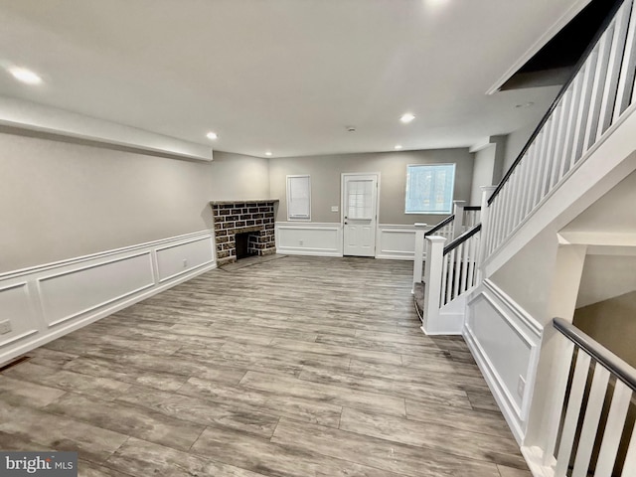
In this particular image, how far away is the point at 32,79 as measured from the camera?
1.97 meters

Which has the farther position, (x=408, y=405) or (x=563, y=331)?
(x=408, y=405)

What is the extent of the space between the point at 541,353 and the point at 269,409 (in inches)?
70.7

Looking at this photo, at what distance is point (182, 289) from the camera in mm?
4246

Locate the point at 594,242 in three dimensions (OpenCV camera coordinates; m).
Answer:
(1.44, 0.02, 1.30)

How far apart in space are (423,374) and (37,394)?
318 cm

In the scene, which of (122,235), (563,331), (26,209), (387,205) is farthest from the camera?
(387,205)

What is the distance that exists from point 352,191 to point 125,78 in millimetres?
4743

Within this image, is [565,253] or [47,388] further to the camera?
[47,388]

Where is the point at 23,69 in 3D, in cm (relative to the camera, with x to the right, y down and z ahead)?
(-212, -122, 180)

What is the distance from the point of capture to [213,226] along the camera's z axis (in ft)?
17.4

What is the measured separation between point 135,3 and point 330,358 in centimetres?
278

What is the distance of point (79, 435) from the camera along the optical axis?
1.64 m

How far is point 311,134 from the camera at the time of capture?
154 inches

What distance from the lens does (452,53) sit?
1651mm

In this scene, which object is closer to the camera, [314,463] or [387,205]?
[314,463]

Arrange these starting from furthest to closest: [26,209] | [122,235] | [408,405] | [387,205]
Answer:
[387,205]
[122,235]
[26,209]
[408,405]

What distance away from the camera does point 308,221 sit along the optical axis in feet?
21.4

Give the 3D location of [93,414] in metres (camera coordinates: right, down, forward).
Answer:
(-1.62, 1.27, 1.80)

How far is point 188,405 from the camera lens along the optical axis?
1.87 m

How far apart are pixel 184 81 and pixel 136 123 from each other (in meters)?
1.70

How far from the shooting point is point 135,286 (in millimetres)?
3729

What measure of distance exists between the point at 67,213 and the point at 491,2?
4187 mm
